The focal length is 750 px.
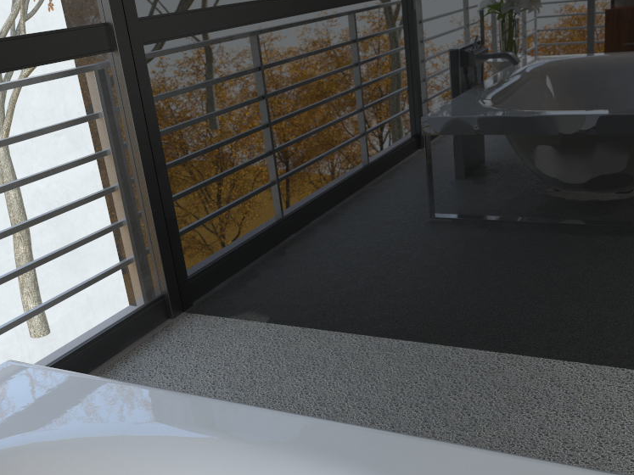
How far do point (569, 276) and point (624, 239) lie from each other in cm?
19

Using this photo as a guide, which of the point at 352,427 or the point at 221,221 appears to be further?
the point at 221,221

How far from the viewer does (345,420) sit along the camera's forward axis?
2.07 meters

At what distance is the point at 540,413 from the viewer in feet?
6.51

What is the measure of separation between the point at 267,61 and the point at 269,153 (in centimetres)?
29

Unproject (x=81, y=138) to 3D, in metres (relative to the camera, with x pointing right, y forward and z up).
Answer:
(-1.32, 4.31, 0.56)

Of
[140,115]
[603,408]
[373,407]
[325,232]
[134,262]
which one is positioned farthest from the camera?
[134,262]

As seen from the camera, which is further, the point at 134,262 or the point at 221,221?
the point at 134,262

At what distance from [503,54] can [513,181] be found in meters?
0.35

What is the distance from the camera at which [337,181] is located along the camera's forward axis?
7.83 feet

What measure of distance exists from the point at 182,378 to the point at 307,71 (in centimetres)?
104

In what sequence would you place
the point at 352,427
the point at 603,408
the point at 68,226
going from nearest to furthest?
the point at 352,427 → the point at 603,408 → the point at 68,226

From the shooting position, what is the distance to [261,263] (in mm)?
2645

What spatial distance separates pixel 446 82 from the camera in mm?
2111

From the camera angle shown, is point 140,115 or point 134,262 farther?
point 134,262

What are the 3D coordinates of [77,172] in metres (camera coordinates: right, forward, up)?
(-1.37, 4.39, 0.37)

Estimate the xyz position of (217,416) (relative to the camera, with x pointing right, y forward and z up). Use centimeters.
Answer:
(-16, 122, -29)

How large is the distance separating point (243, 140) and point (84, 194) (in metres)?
2.14

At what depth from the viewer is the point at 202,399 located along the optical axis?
1.27 meters

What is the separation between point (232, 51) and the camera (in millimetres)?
2405

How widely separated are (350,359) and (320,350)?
13 centimetres

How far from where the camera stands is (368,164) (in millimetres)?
2314

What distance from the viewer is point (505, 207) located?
7.06ft
